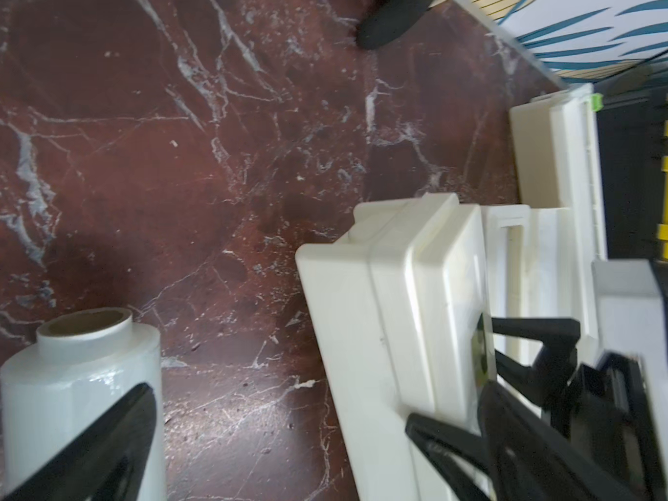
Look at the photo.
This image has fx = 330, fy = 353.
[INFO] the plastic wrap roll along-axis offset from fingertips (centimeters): 4
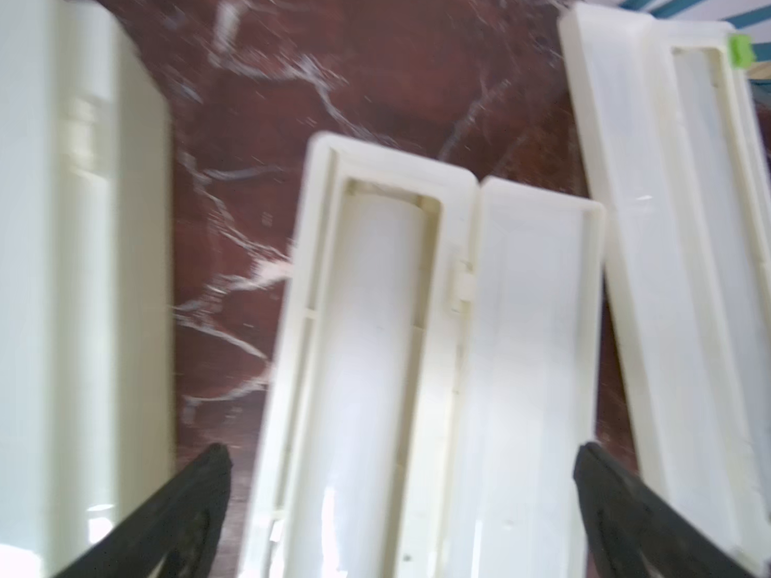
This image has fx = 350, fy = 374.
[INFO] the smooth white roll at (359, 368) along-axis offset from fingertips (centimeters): 7
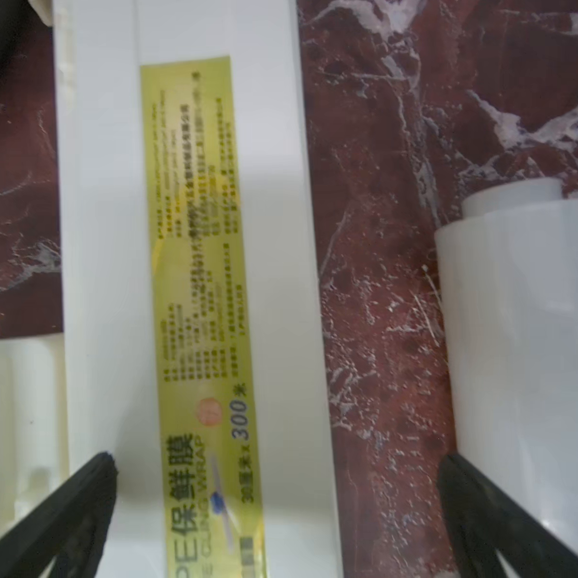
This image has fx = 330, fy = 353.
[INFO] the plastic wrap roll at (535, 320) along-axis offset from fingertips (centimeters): 6
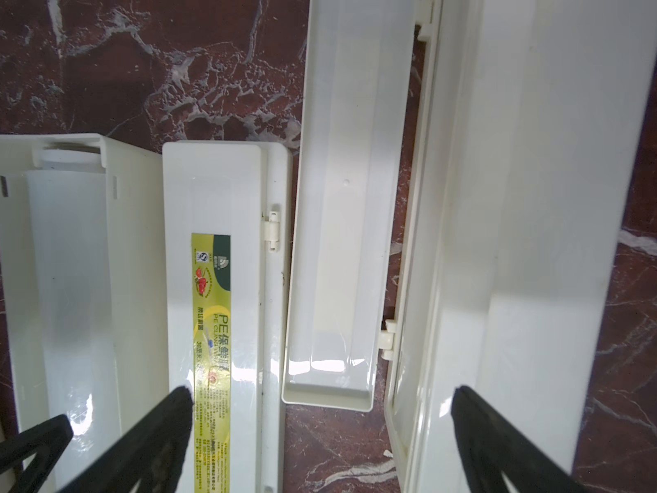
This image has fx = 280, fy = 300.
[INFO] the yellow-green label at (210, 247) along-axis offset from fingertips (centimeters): 12
